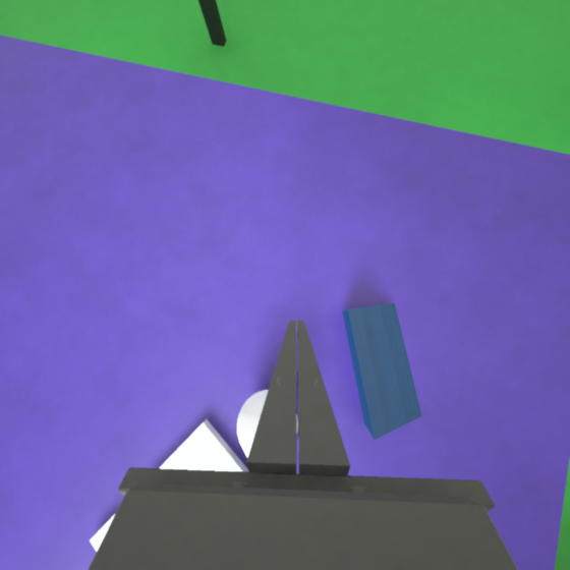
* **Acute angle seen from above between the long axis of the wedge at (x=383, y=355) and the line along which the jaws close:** 81°
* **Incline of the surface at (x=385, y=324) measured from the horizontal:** 28°
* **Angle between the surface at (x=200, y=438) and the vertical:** 90°
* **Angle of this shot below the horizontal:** 79°
